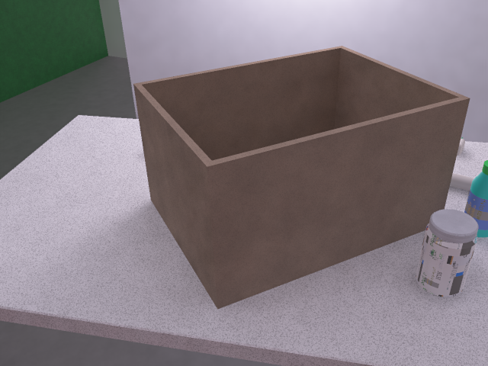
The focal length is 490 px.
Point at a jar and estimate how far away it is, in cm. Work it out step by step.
Pixel: (447, 252)
Opposite edges: (434, 294), (458, 210)
Size in the image = √((458 - 434)² + (294 - 210)²) = 87 px
Physical size ≈ 11.7 cm
Distance = focal length · physical size / size in the image = 490 · 11.7 / 87 = 65.9 cm
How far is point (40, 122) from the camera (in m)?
3.47
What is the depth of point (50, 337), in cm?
180.9
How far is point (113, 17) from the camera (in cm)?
453.6
